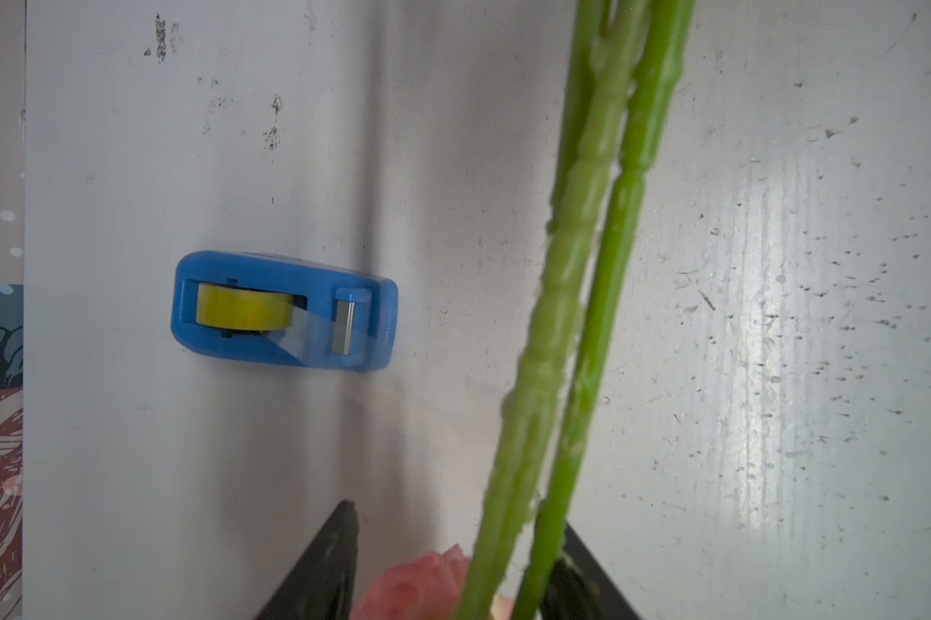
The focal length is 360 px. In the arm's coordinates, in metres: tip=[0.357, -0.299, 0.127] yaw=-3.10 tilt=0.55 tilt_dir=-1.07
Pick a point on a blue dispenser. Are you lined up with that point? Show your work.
Blue dispenser: at (287, 310)
Where the gripper would land: (494, 411)
Error right in the picture: about -0.106 m
Error up in the picture: about 0.053 m
Picture right, in the arm's axes = (cos(yaw), sin(yaw)) = (cos(-3.10), sin(-3.10)) = (-0.999, -0.042)
Picture up, in the arm's axes = (-sin(yaw), cos(yaw)) = (0.042, -0.999)
Move = error right * picture right + error up * picture up = -0.106 * (-0.999, -0.042) + 0.053 * (0.042, -0.999) = (0.108, -0.048) m
Goal = tip + move = (0.357, -0.299) + (0.108, -0.048) = (0.465, -0.347) m
Length of the move = sqrt(0.108^2 + (-0.048)^2) = 0.118 m
Lined up (within 0.02 m)? 0.118 >= 0.02, so no
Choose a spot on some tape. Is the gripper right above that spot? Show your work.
Tape: at (242, 312)
Where the gripper would land: (494, 411)
Error right in the picture: about -0.116 m
Error up in the picture: about 0.052 m
Picture right, in the arm's axes = (cos(yaw), sin(yaw)) = (cos(-3.10), sin(-3.10)) = (-0.999, -0.042)
Picture up, in the arm's axes = (-sin(yaw), cos(yaw)) = (0.042, -0.999)
Move = error right * picture right + error up * picture up = -0.116 * (-0.999, -0.042) + 0.052 * (0.042, -0.999) = (0.118, -0.047) m
Goal = tip + move = (0.357, -0.299) + (0.118, -0.047) = (0.475, -0.346) m
Length of the move = sqrt(0.118^2 + (-0.047)^2) = 0.127 m
Lined up (within 0.02 m)? 0.127 >= 0.02, so no
